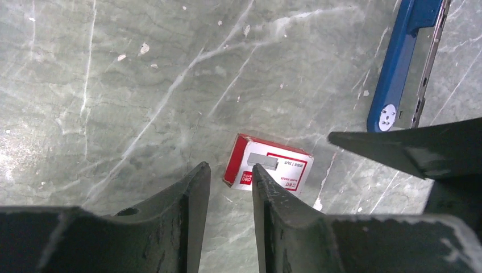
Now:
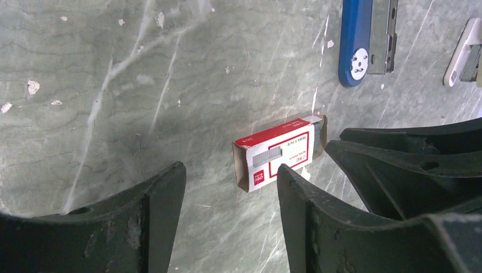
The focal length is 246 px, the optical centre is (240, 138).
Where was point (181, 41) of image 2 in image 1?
[255, 51]
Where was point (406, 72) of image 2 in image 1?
hidden
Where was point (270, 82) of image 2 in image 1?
[311, 107]
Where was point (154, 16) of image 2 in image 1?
[243, 26]
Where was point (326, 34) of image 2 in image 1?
[364, 84]
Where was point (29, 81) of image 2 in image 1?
[144, 44]
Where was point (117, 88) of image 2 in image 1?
[199, 70]
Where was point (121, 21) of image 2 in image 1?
[220, 22]
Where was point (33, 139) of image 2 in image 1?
[127, 87]
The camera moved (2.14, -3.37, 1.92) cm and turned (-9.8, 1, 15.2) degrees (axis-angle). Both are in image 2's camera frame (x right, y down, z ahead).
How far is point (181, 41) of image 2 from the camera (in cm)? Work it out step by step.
In image 1: (255, 51)
Lens distortion: small
Without the rotation = (255, 51) rotated by (9.8, -1, -15.2) degrees = (221, 0)
Shift in y = 0 - 41 = -41 px
Pixels from centre = 0 - 138 = -138 px
Depth = (focal length · move down - pixels from centre · move ahead) / shift = (246 · (-3.37) - (-138) · 1.92) / (-41) = (-829.02 - (-264.96)) / (-41) = -564.06 / (-41) = 13.8 cm
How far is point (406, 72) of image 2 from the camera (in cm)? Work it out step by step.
In image 1: hidden, so can't triangulate
Depth by eye ≈ 30.5 cm
